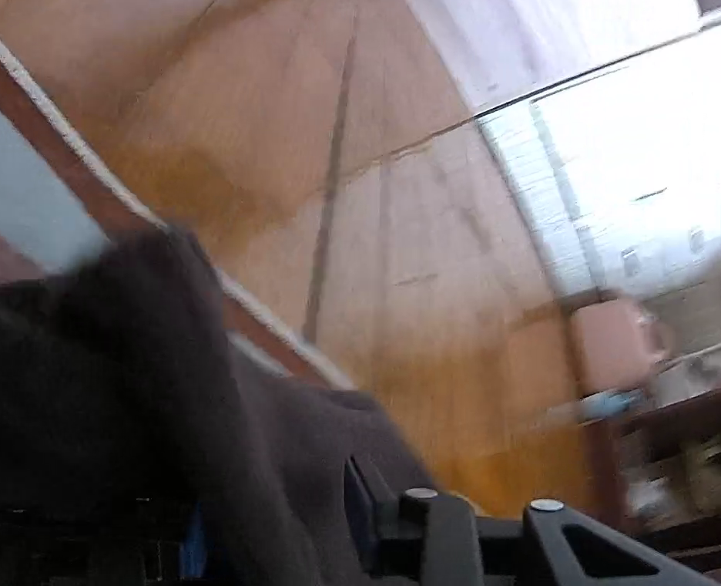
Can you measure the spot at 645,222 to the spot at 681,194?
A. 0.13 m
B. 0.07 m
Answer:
A
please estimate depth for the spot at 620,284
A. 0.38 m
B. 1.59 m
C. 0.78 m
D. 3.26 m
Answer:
B
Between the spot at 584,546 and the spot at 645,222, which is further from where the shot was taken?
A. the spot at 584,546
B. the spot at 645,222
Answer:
B
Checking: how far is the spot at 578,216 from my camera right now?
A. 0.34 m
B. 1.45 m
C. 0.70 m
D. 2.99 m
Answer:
B
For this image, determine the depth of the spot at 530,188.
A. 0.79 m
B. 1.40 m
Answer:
B
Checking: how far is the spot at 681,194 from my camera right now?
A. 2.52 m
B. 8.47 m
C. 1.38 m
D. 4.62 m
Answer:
C
